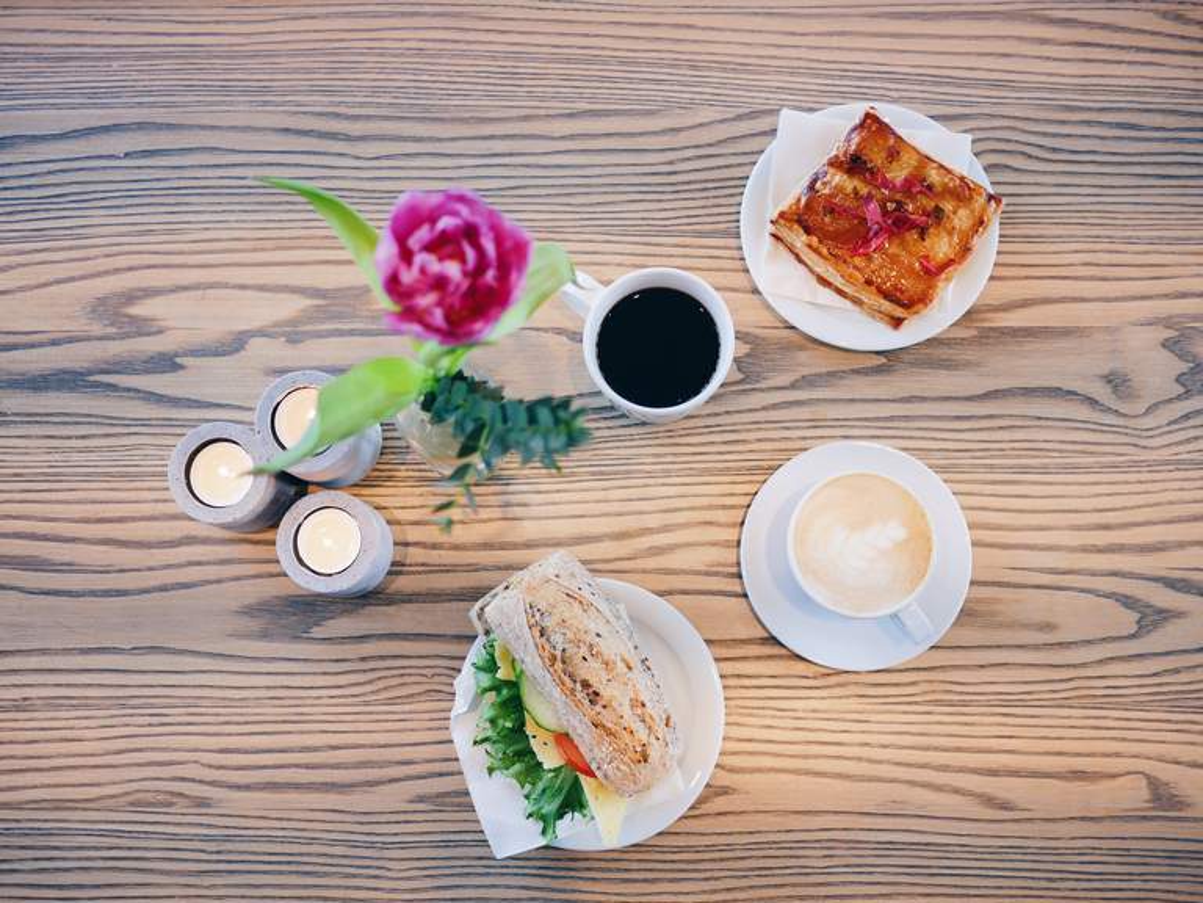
Please work out how wide the pastry slice at (884, 221) is. Measure in centimetres. ~12 cm
What does the white ceramic cup at (639, 281) measure across (centimetres)? ~9 cm
Looking at the white saucer at (856, 320), how wide is it (centimetres)? ~16 cm
I'd like the distance from the camera to the white saucer at (856, 320). Measure in centimetres. ~80 cm
Quick check: width of the sandwich at (569, 696) (centimetres)? ~11 cm
